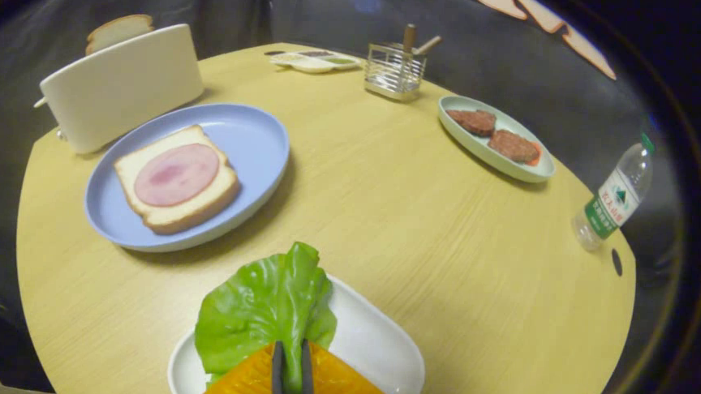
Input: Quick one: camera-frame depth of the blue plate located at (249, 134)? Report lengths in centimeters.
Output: 26.8cm.
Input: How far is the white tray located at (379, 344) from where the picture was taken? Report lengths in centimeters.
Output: 14.6cm.
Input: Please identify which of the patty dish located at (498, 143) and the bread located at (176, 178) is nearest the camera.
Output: The bread.
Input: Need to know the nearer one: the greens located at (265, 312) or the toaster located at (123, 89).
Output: The greens.
